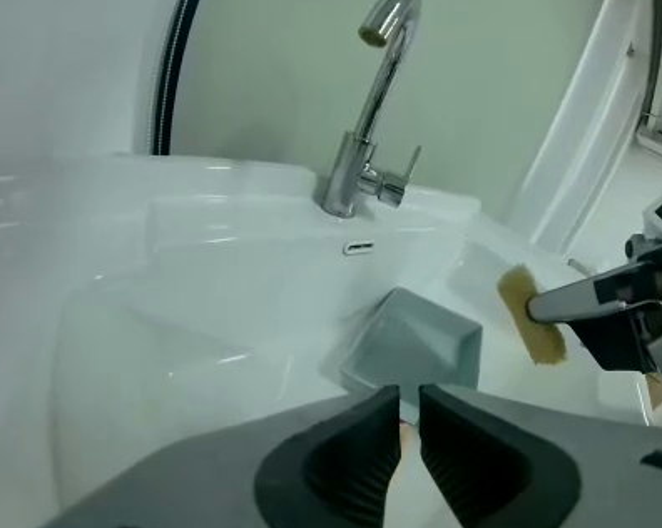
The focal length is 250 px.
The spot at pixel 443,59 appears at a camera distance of 19.1 inches.
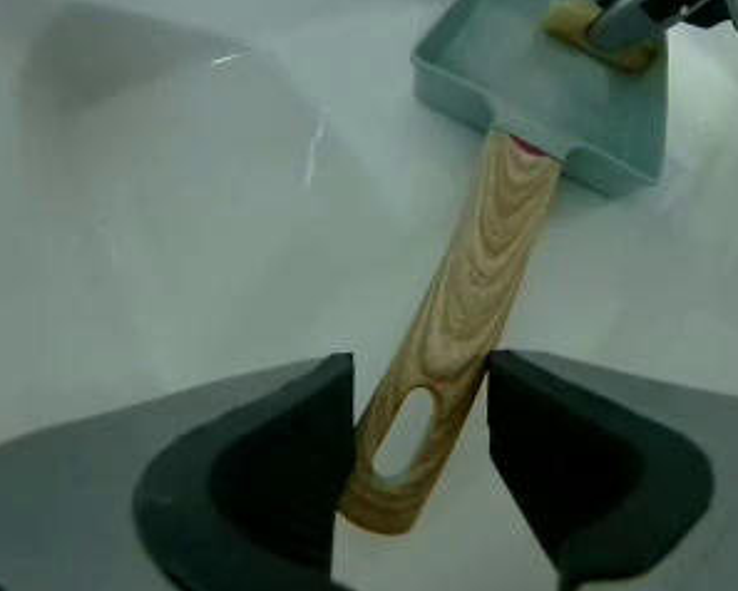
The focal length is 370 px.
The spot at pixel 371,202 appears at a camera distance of 7.3 inches.
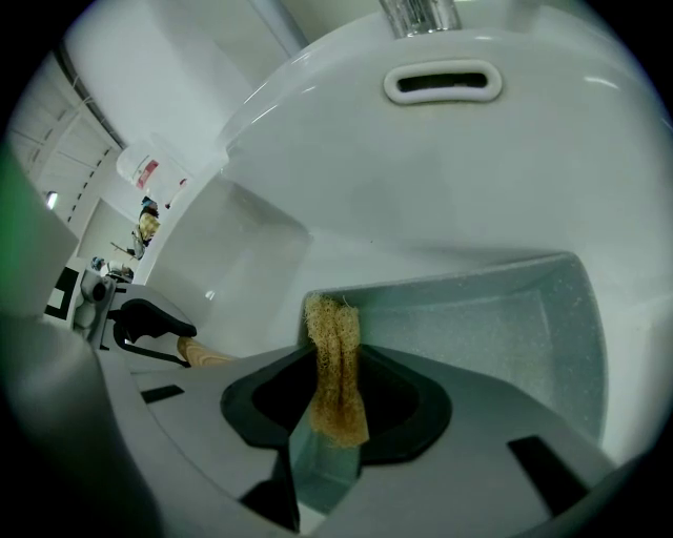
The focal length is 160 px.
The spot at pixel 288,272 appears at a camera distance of 7.5 inches.
